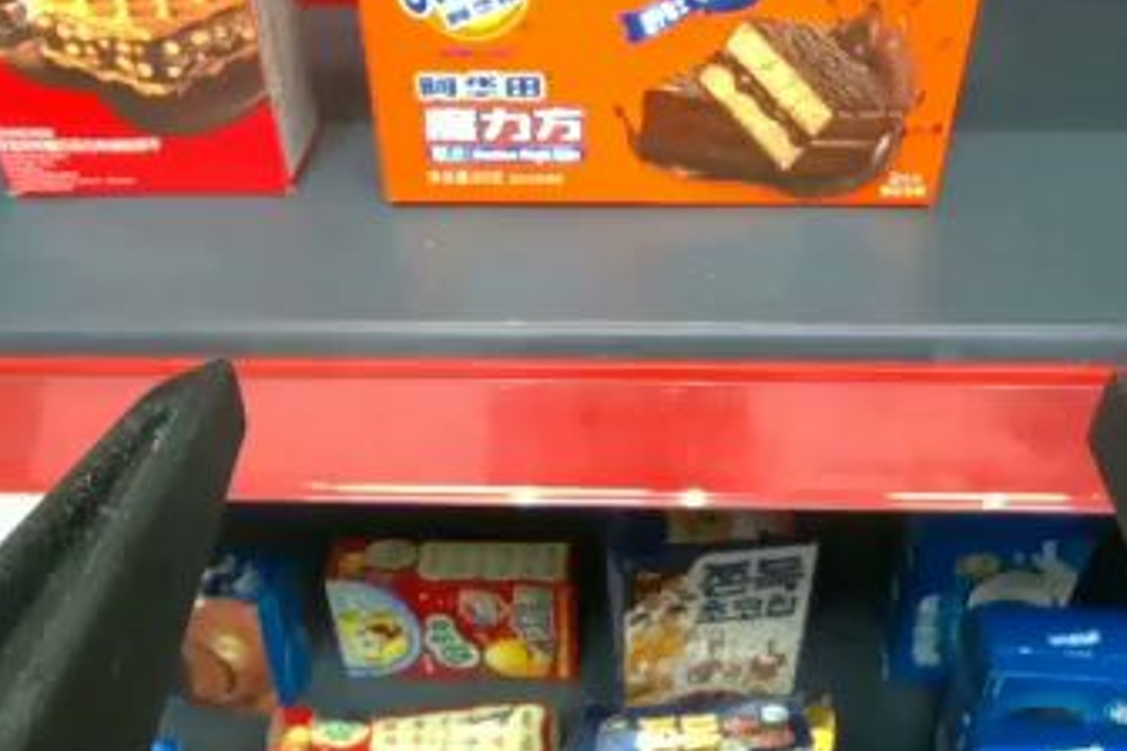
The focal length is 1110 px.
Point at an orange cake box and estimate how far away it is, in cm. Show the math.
Position in the image: (672, 18)
Endpoints: (363, 26), (971, 26)
Span in the image = 971 - 363 = 608 px
Actual span ≈ 17.0 cm
Distance = focal length · actual span / span in the image = 1110 · 17.0 / 608 = 31.0 cm
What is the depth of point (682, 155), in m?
0.336
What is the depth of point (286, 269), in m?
0.325
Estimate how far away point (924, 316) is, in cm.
30.6
